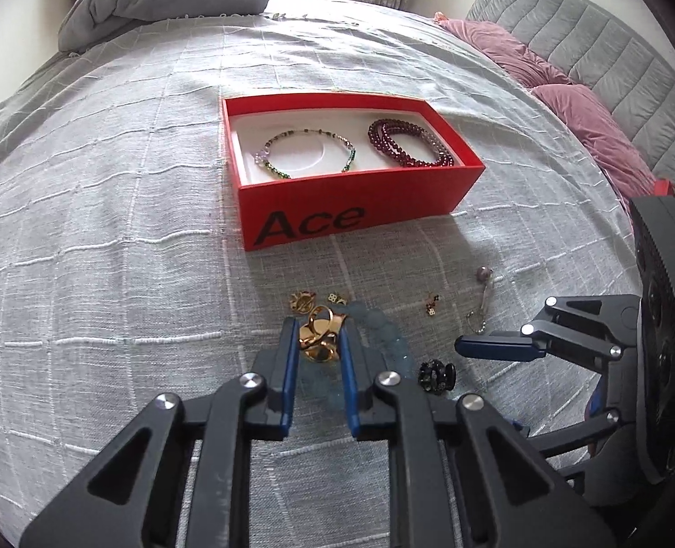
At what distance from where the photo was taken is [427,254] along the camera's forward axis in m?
0.20

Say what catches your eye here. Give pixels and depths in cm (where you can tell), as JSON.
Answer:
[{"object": "green-and-purple bead bracelet", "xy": [309, 152]}, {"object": "grey bedspread", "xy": [104, 244], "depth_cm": 14.4}, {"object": "red box", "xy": [352, 204], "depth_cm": 16.4}, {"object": "dark red bead bracelet", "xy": [409, 143]}]

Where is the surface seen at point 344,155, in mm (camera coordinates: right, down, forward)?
(5, -79, 173)

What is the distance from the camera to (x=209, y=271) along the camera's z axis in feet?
0.51

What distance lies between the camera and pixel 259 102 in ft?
0.54

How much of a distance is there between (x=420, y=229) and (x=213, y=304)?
0.16 m

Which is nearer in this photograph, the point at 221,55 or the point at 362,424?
the point at 362,424

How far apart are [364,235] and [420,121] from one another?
0.405 feet

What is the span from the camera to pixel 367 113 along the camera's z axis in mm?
199

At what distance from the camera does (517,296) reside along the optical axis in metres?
0.20

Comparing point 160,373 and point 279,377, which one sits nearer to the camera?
point 279,377

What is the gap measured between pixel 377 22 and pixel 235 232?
0.91 m

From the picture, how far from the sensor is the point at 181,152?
194 millimetres

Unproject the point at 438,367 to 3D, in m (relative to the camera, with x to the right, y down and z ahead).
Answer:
(0.062, 0.057, 0.155)

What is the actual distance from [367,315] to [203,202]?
0.14m

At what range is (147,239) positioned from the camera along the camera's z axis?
0.15 metres

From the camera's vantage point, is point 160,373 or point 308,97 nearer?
point 160,373

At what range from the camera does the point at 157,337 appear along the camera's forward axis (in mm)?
132
